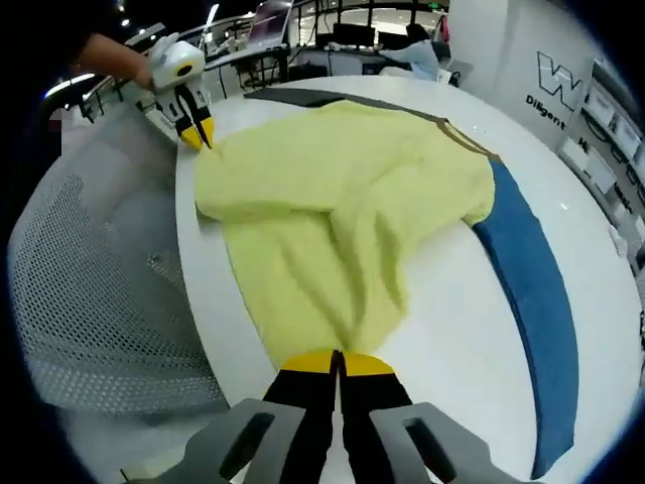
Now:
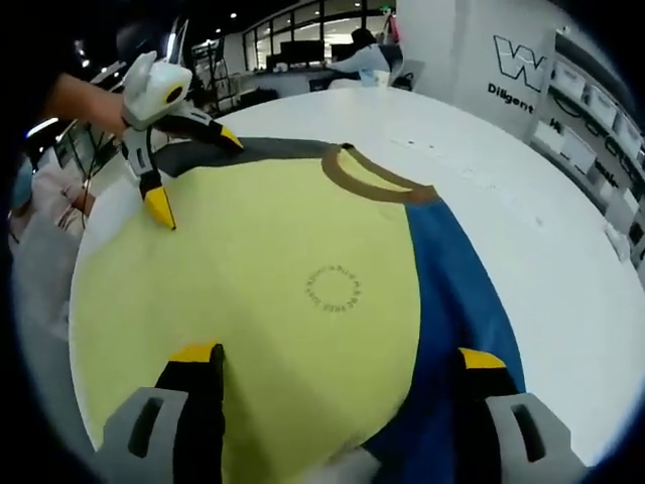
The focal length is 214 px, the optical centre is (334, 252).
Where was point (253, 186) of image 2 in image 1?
[403, 125]
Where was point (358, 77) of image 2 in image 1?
[409, 67]
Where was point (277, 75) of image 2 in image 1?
[329, 53]
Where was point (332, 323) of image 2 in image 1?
[475, 188]
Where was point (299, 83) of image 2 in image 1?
[352, 64]
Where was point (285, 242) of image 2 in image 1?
[441, 154]
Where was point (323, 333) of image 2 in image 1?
[473, 190]
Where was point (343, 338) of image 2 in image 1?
[481, 194]
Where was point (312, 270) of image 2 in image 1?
[459, 168]
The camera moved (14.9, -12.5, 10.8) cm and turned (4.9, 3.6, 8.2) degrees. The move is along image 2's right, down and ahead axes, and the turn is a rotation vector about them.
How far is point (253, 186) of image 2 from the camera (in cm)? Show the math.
Same point in image 1: (403, 125)
Lens distortion: too large to triangulate
Depth ~ 20.5 cm
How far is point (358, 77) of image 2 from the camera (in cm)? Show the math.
Same point in image 1: (409, 67)
Lens distortion: too large to triangulate
Depth ~ 143.1 cm
